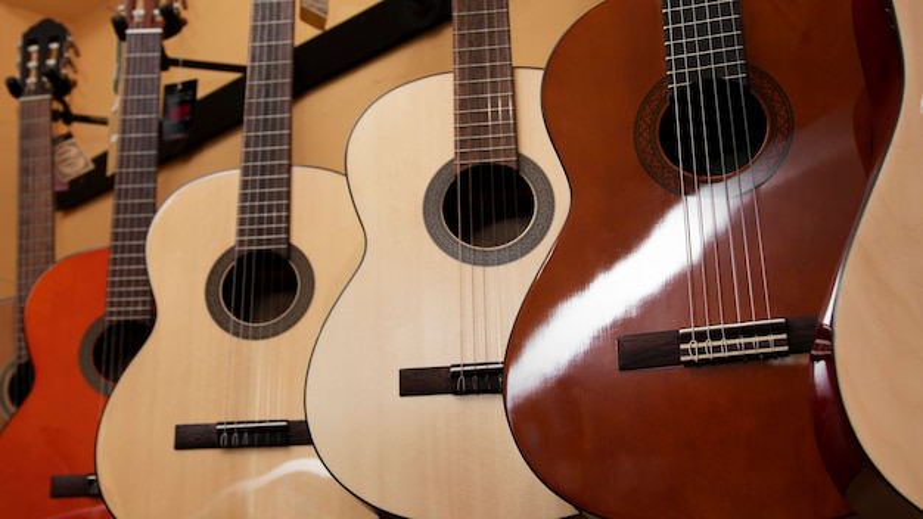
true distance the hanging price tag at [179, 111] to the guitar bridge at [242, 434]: 0.61m
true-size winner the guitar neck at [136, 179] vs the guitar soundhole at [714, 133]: the guitar neck
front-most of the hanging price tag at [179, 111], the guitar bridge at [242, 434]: the guitar bridge
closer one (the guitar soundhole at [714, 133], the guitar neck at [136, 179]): the guitar soundhole
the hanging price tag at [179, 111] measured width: 0.04m
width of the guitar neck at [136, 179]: 0.05m
